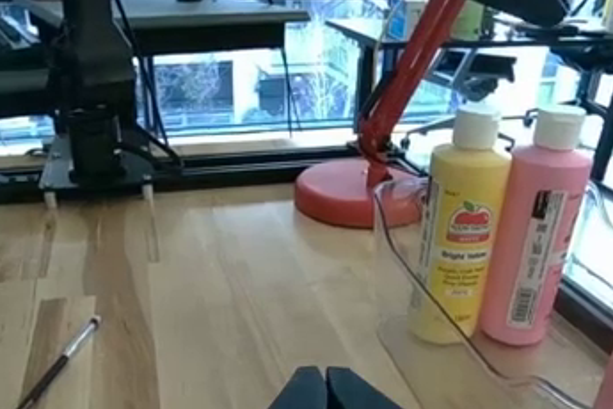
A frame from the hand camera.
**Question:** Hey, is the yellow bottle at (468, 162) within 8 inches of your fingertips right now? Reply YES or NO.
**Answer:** NO

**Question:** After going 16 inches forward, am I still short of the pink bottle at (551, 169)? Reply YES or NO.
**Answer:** NO

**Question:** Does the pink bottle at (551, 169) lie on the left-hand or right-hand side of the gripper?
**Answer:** Right.

